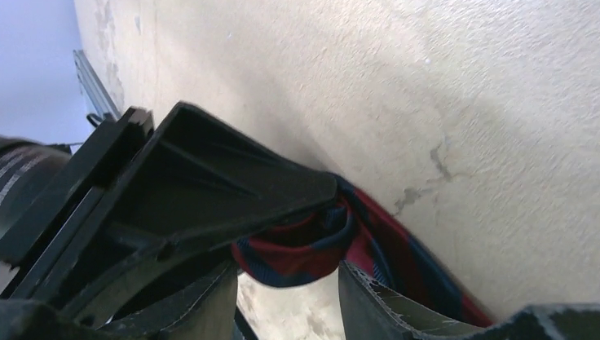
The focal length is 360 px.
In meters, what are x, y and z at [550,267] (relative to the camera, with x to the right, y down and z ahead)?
(0.076, 0.030, 0.108)

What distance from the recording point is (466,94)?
115 millimetres

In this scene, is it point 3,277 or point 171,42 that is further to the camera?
point 171,42

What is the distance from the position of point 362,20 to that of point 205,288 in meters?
0.113

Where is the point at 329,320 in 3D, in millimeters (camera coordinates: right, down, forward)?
(18, 92, 216)

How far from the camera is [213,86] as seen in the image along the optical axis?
259 mm

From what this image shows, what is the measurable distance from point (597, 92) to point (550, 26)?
0.020 metres

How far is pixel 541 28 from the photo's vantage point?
95 mm

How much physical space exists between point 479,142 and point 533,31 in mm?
35

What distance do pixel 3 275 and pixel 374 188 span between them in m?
0.134

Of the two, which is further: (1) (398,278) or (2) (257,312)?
(2) (257,312)

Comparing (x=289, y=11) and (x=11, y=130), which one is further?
(x=11, y=130)

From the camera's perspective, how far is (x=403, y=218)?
0.488 feet

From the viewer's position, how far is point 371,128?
0.150m

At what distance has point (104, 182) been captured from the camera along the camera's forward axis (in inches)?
5.42

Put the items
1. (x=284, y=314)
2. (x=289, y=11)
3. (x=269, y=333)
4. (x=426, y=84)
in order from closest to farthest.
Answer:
(x=426, y=84)
(x=289, y=11)
(x=284, y=314)
(x=269, y=333)

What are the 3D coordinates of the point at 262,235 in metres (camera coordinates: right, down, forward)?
(-0.017, 0.031, 0.165)

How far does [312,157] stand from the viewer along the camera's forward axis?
187mm

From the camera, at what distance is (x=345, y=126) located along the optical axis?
162mm

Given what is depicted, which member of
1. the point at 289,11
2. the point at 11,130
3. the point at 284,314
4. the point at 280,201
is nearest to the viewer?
the point at 280,201

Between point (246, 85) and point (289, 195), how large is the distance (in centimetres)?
9.7

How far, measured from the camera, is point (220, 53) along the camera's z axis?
0.237 meters

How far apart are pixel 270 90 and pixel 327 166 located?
58 mm
